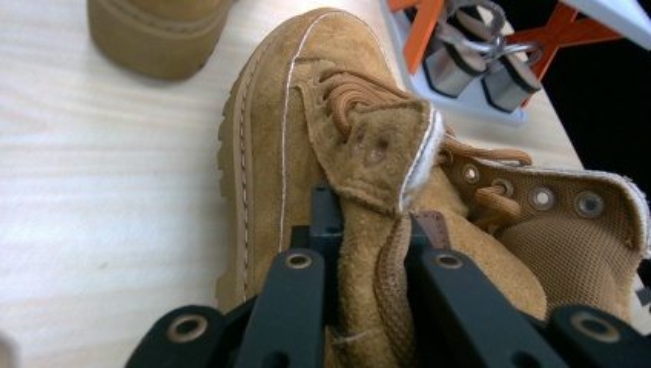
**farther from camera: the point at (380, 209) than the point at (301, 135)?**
No

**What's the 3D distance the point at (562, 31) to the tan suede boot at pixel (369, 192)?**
54.7 cm

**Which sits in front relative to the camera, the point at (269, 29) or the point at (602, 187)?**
The point at (602, 187)

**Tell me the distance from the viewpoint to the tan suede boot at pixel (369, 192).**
8.9 cm

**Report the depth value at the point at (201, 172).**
24.1 cm

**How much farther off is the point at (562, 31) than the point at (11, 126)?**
27.4 cm

